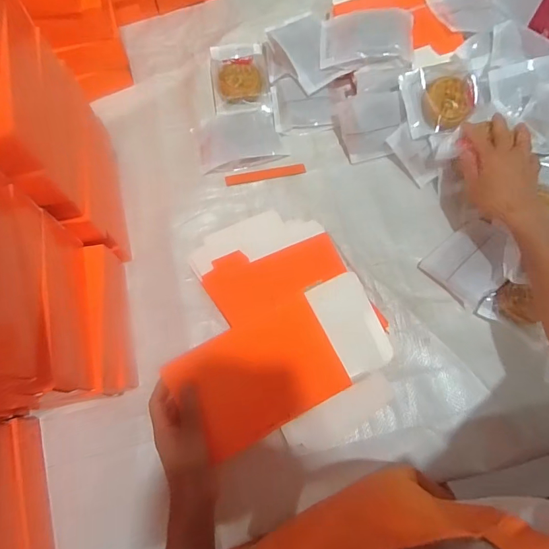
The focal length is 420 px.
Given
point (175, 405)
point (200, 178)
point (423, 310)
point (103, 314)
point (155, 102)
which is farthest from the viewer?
point (155, 102)

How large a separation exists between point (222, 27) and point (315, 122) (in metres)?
0.261

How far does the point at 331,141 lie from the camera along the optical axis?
2.080ft

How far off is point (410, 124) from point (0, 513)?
663 millimetres

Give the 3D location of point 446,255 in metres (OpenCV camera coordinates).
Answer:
(0.231, -0.026, 0.558)

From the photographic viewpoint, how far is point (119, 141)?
2.127 ft

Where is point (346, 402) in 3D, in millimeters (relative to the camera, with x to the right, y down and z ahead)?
(88, 157, 510)

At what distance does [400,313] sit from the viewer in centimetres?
54.5

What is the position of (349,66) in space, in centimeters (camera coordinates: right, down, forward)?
(11.2, -31.1, 62.1)

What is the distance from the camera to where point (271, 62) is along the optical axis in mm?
674

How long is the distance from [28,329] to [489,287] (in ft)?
1.646

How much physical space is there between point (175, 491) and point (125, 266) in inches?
12.25

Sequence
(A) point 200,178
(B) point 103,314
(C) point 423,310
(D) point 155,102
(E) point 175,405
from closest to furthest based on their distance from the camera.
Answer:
(E) point 175,405, (B) point 103,314, (C) point 423,310, (A) point 200,178, (D) point 155,102

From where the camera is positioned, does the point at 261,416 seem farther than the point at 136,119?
No

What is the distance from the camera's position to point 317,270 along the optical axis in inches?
22.02

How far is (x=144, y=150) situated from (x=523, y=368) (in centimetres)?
60.6

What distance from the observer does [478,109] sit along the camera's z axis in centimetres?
59.8

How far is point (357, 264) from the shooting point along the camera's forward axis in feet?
1.869

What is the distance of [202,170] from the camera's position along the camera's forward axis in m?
0.614

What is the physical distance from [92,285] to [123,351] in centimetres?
9.1

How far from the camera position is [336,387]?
42.6cm

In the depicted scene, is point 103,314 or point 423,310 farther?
point 423,310
